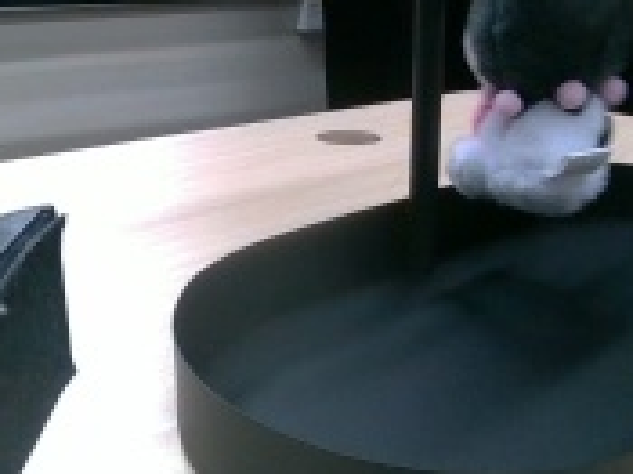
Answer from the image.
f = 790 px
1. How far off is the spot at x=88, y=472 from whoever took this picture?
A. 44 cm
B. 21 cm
B. 21 cm
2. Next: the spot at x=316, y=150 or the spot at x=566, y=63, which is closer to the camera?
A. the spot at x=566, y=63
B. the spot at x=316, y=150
A. the spot at x=566, y=63
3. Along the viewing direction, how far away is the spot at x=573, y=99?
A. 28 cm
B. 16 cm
A. 28 cm
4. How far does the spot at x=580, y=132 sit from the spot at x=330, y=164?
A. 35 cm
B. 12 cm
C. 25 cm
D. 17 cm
C. 25 cm
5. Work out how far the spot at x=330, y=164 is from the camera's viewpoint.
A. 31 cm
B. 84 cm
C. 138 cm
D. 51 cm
D. 51 cm
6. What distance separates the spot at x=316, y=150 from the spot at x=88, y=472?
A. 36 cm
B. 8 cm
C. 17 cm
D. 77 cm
A. 36 cm
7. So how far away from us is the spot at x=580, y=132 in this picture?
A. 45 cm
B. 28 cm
B. 28 cm
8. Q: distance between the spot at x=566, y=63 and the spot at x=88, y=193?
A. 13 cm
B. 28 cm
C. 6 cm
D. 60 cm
B. 28 cm
